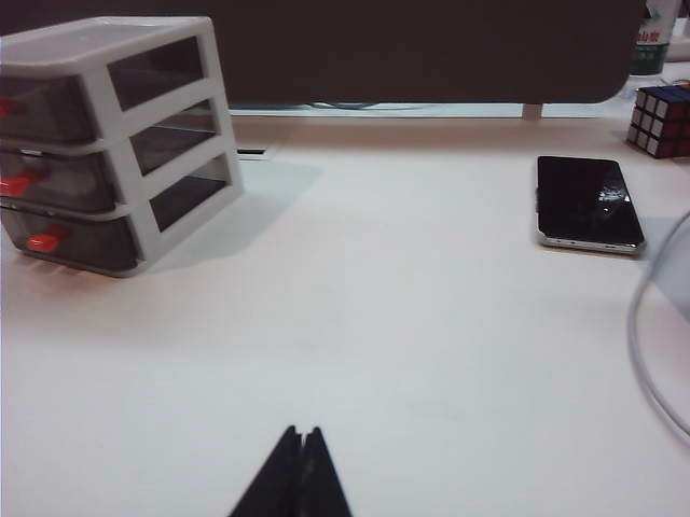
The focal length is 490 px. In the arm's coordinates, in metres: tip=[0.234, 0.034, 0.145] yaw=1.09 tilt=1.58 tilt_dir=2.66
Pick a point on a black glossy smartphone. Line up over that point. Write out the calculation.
Black glossy smartphone: at (584, 201)
Going straight down, the gripper lands: below the image
Error right in the image ≈ 0.201 m
Error up in the image ≈ 0.328 m
Image right, in the arm's axes = (cos(yaw), sin(yaw)) = (cos(1.09), sin(1.09)) = (0.462, 0.887)
Image up, in the arm's axes = (-sin(yaw), cos(yaw)) = (-0.887, 0.462)
Move = error right × image right + error up × image up = 0.201 × (0.462, 0.887) + 0.328 × (-0.887, 0.462) = (-0.198, 0.330) m
Target = tip + move = (0.234, 0.034) + (-0.198, 0.330) = (0.036, 0.364) m
Distance to move = √((-0.198)² + 0.330²) = 0.385 m
Lined up before the move (within 0.02 m)? 0.385 ≥ 0.02, so no
